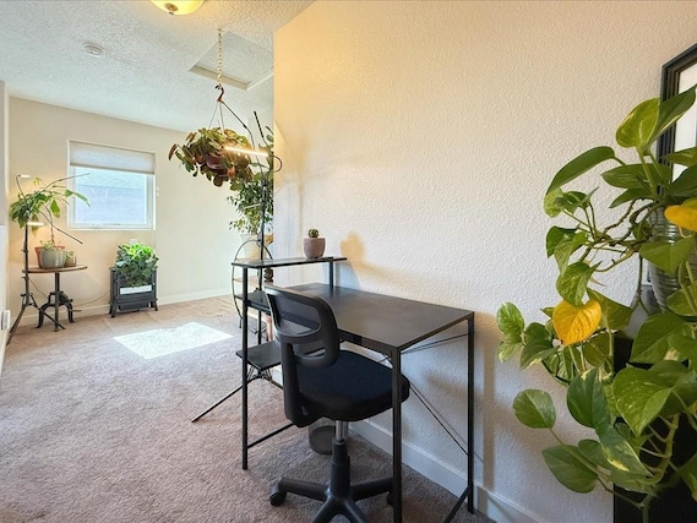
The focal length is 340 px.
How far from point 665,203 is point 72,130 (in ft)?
17.9

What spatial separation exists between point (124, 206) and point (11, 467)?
3.79m

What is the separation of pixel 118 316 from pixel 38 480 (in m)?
3.19

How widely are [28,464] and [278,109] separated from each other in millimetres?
2395

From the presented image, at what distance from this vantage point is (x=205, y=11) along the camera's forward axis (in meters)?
2.12

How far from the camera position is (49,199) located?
3739mm

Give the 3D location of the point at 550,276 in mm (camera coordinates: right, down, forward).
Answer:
(707, 52, 1201)

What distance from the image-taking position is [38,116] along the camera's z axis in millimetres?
3874

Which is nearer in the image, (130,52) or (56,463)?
(56,463)

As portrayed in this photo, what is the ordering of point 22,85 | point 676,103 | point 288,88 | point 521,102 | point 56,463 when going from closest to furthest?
point 676,103 → point 521,102 → point 56,463 → point 288,88 → point 22,85

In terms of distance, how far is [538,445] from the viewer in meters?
1.24

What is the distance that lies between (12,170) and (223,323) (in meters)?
2.85

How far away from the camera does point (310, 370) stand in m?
1.37

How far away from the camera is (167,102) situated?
3.75m

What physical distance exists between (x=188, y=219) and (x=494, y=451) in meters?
5.11

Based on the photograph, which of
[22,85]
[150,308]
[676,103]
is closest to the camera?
[676,103]

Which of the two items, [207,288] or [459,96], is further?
[207,288]

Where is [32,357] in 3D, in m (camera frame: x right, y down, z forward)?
(-2.79, 0.84, 2.99)

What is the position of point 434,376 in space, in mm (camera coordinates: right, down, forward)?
(395, 531, 1576)

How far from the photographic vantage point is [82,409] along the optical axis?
2.15 meters

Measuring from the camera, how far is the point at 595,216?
3.60 feet

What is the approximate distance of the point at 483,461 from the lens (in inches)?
55.2

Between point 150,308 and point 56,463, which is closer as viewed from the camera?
point 56,463
